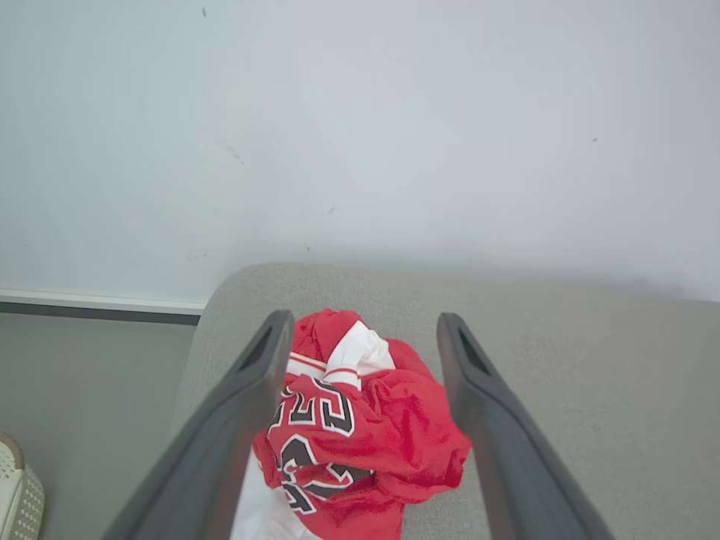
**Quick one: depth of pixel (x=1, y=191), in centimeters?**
~54.6 centimeters

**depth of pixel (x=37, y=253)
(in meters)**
~0.619 meters

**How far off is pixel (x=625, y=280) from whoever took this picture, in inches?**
~25.8 inches

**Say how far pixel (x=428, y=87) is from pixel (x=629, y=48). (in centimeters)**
~22.5 centimeters

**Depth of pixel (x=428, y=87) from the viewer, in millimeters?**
~455 millimeters

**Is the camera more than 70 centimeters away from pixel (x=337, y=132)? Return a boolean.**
False

